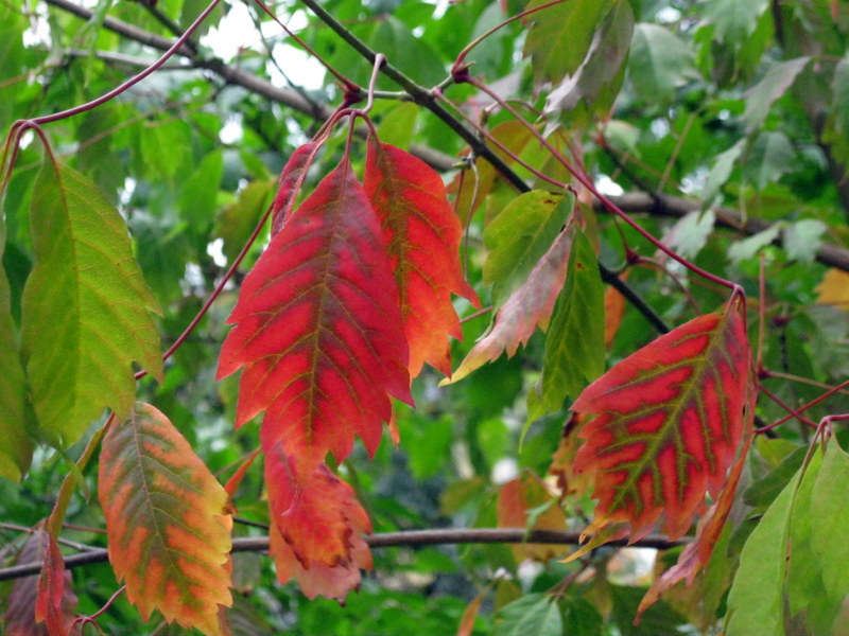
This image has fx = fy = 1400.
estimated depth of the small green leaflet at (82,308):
16 inches
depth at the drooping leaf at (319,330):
16 inches
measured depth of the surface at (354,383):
16 inches
